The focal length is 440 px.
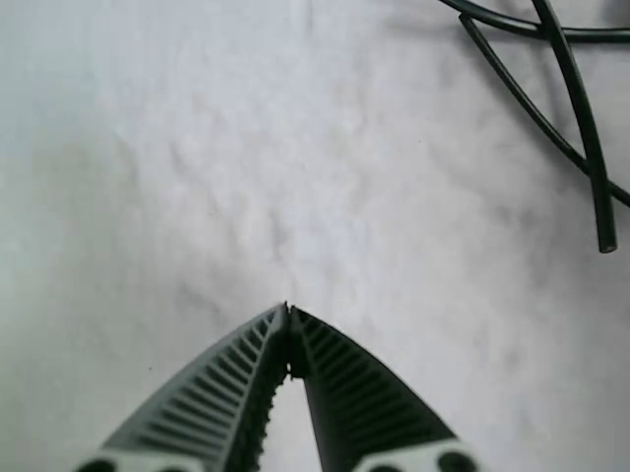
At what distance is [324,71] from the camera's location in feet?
0.589

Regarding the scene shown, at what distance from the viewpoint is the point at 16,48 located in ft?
0.664

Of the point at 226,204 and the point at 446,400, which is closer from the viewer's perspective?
the point at 446,400

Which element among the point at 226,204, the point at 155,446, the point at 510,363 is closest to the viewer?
the point at 155,446

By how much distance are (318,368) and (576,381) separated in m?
0.106

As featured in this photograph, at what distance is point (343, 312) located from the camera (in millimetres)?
168

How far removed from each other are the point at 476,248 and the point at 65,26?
0.201 m

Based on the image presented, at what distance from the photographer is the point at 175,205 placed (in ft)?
0.600

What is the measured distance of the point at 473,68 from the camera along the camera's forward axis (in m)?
0.171

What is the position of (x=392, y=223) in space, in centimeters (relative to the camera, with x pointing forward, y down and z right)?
(16.9, -0.5, 2.9)

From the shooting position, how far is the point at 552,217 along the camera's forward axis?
0.161 metres

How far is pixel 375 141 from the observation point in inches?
6.82

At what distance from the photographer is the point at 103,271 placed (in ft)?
0.605

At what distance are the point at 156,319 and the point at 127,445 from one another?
0.107 metres

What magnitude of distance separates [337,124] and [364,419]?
0.396 ft

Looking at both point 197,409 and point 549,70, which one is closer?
point 197,409

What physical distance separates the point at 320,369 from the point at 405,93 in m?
0.118

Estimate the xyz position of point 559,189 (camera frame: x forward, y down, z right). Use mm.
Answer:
(161, -17, 88)

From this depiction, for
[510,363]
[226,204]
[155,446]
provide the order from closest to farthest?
[155,446], [510,363], [226,204]

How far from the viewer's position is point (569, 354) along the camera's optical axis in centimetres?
15.5

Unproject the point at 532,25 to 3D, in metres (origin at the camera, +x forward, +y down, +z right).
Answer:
(0.165, -0.078, 0.080)

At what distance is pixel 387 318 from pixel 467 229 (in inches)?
1.74

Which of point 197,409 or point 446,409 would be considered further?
point 446,409
